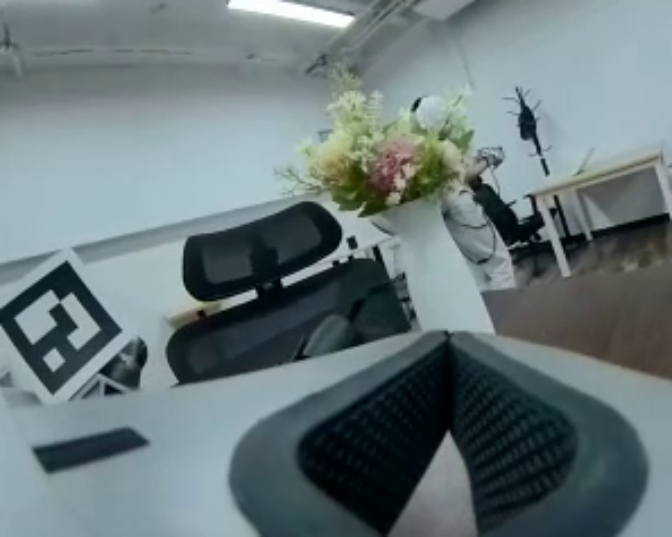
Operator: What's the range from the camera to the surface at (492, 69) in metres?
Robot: 2.73m
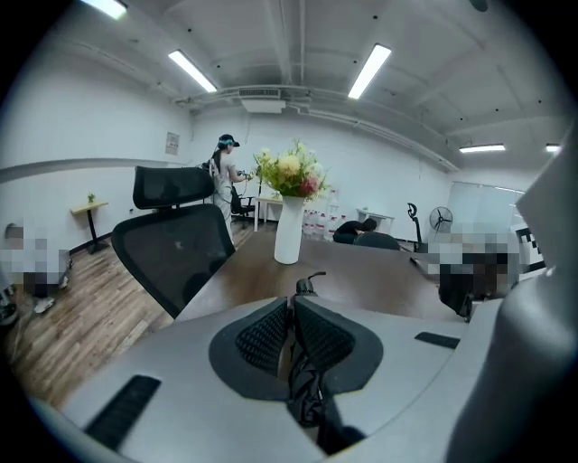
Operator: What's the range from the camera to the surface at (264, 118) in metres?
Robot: 2.71m
